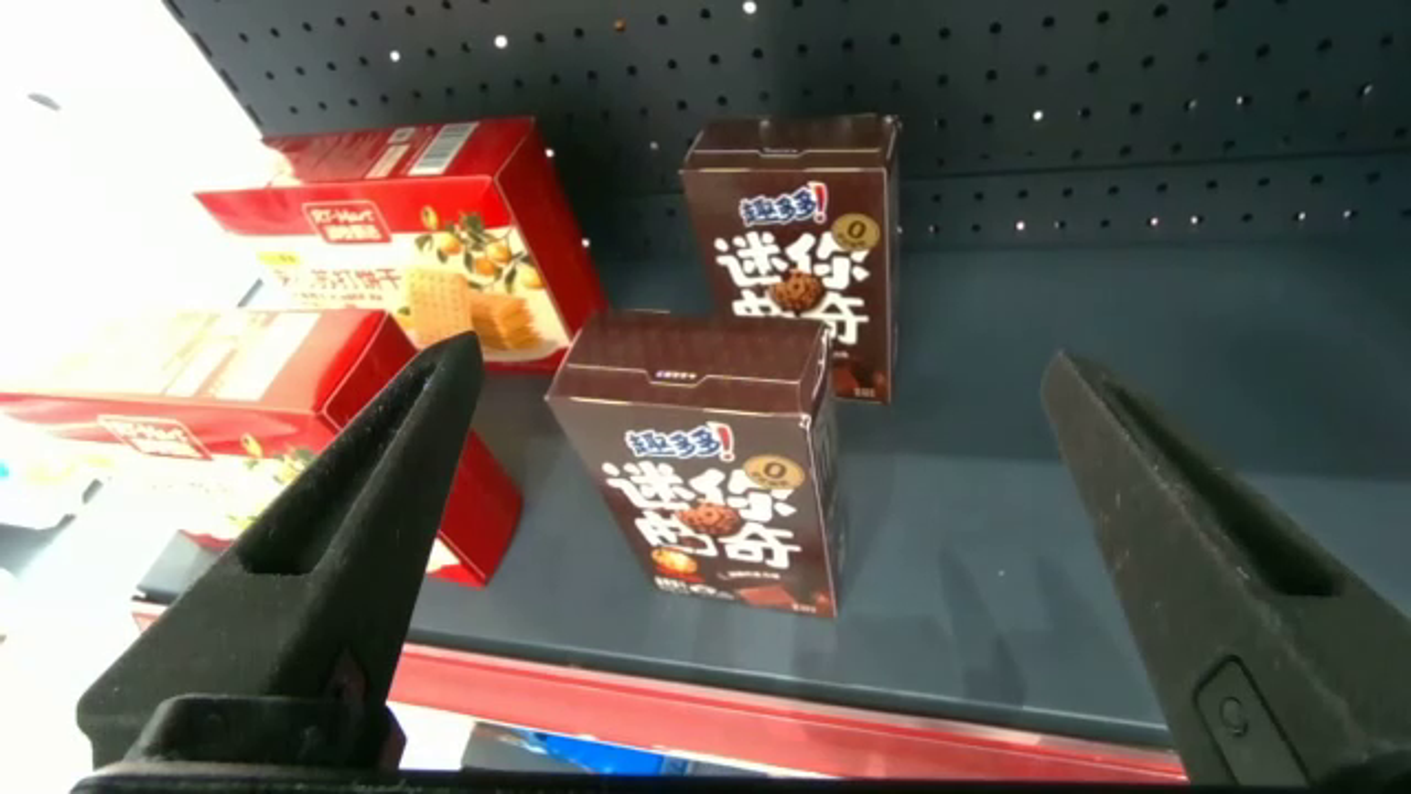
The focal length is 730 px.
Query: The brown snack boxes located at (717,477) — how wide is it in reality? (in inches)
Result: 3
Query: Between the red boxes located at (419,221) and the brown snack boxes located at (717,477), which is nearer the lens?
Result: brown snack boxes
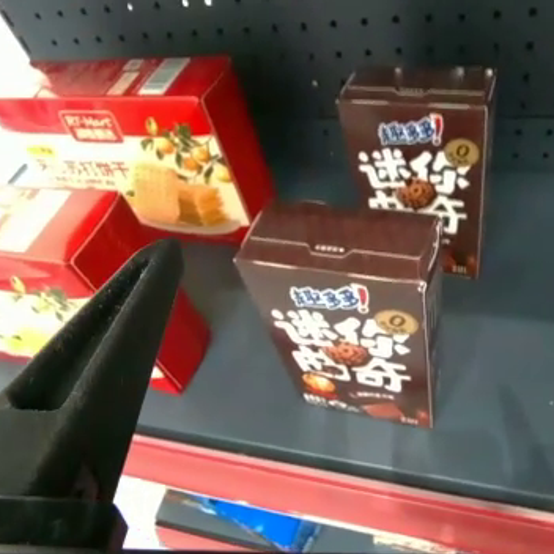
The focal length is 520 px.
Query: The brown box located at (350,315) — how wide is it in reality? (in inches)
Result: 3
